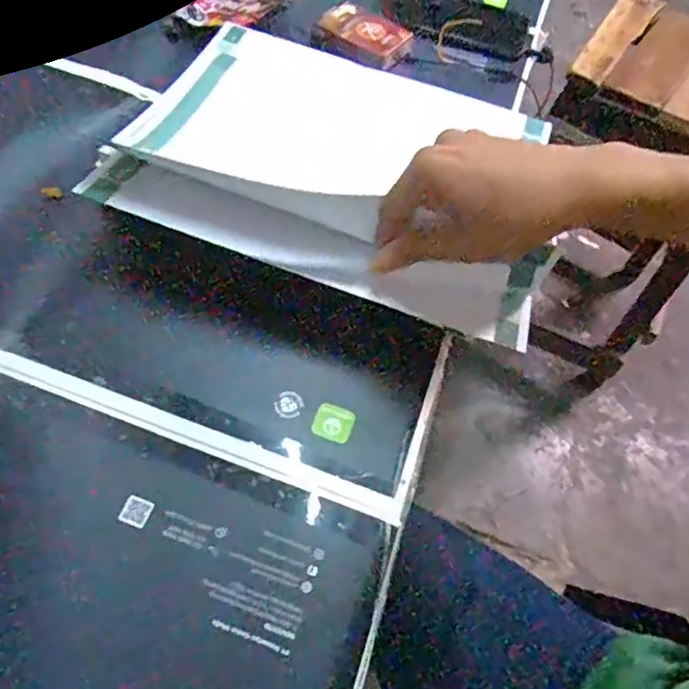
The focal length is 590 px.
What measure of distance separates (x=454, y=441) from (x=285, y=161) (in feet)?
2.740

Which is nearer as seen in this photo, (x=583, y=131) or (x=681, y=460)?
(x=583, y=131)

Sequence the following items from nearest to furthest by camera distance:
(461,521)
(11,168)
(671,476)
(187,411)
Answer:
(187,411), (11,168), (461,521), (671,476)

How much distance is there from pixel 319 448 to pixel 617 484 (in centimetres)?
107.7

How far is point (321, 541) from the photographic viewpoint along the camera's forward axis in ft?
1.167

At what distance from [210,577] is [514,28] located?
64.3cm

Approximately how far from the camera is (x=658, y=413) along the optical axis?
1.342 m

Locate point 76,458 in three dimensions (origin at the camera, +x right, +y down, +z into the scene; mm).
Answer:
(-167, 71, 365)

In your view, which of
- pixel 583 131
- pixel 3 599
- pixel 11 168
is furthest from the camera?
pixel 583 131

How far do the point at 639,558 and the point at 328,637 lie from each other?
1073mm

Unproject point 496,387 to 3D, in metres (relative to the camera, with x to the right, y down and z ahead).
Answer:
(0.339, 0.095, 1.314)

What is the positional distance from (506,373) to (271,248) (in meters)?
1.037

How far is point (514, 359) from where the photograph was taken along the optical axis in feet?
4.409

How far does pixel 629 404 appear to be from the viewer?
134.2 centimetres

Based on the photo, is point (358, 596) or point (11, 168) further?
point (11, 168)

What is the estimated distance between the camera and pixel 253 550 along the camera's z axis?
34.9cm

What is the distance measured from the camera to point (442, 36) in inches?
24.46

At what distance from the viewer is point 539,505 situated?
3.937 feet

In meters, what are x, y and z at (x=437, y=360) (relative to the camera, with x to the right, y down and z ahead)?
(0.068, 0.012, 0.429)

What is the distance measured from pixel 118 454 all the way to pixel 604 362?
1183 millimetres

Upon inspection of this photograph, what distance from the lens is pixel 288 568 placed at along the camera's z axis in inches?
13.57

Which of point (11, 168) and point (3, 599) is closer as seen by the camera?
point (3, 599)

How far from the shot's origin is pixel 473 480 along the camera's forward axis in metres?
1.194
